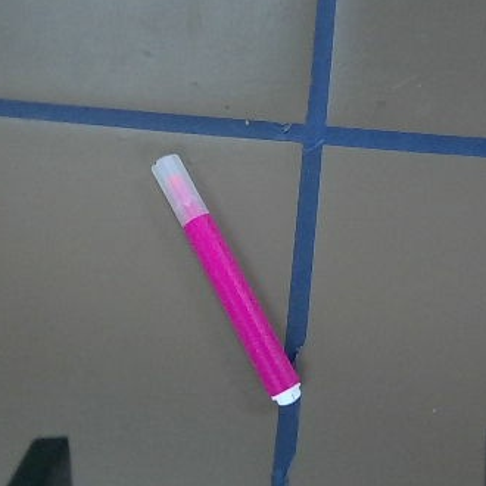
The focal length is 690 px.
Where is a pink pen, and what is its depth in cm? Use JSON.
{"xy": [252, 326], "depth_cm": 32.2}
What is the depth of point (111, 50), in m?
0.37
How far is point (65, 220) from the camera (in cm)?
35.3
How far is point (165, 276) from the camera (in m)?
0.34
